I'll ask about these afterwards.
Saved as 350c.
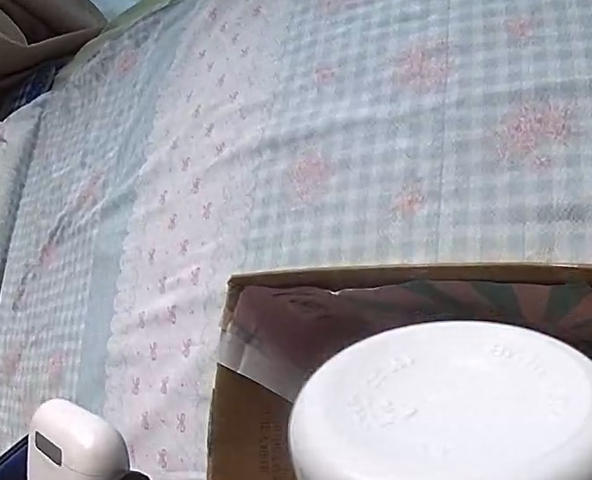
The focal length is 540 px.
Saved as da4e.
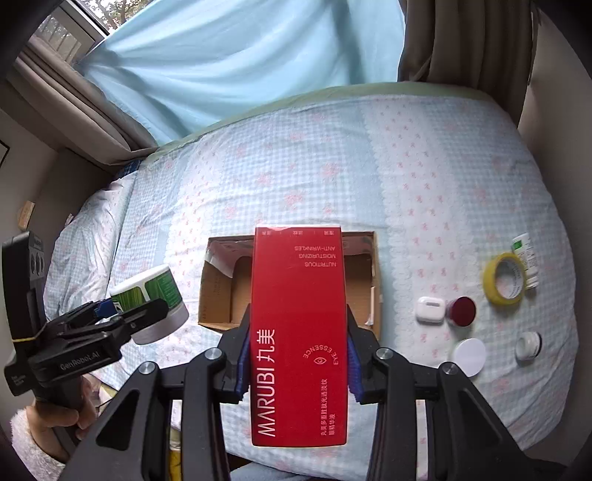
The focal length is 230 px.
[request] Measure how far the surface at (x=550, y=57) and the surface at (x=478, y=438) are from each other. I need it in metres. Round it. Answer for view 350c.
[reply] 0.34 m
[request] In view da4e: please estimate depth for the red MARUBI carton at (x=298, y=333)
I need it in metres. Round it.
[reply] 0.09 m
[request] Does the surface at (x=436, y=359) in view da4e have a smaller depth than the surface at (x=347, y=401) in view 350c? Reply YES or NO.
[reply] NO
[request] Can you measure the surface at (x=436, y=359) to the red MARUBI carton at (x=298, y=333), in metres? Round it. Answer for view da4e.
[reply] 0.38 m
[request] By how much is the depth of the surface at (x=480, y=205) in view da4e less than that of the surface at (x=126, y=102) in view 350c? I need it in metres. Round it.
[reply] 0.31 m
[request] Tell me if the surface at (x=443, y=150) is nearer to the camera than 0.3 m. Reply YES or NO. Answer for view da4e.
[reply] NO
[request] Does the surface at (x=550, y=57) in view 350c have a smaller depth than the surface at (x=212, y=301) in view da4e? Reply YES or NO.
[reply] YES
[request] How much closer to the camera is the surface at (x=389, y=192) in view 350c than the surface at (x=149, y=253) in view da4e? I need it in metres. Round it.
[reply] 0.27 m
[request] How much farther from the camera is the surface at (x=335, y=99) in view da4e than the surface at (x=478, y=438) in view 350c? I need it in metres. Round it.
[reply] 0.49 m
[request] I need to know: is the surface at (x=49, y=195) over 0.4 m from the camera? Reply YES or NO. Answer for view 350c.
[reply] YES
